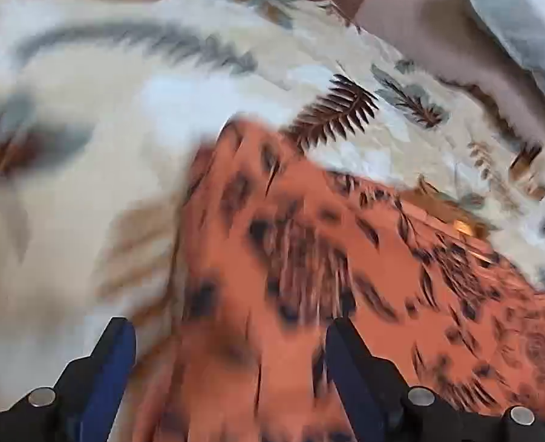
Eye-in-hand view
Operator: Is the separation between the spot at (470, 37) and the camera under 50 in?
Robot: yes
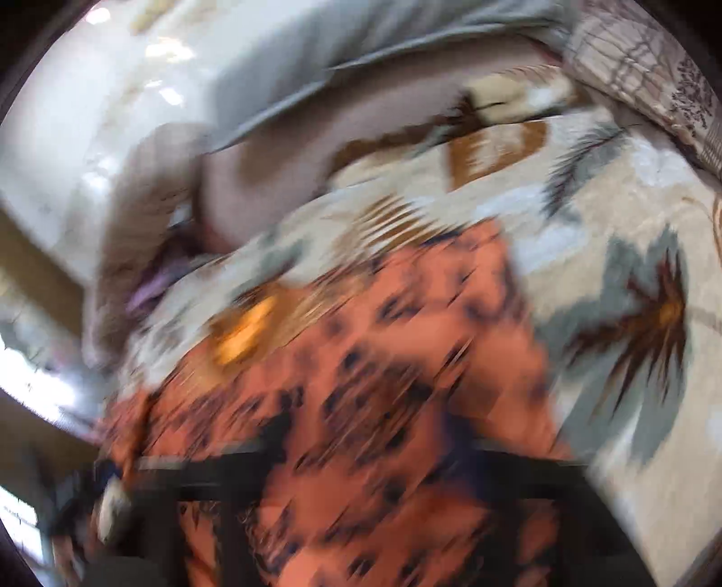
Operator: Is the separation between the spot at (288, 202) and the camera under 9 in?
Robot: no
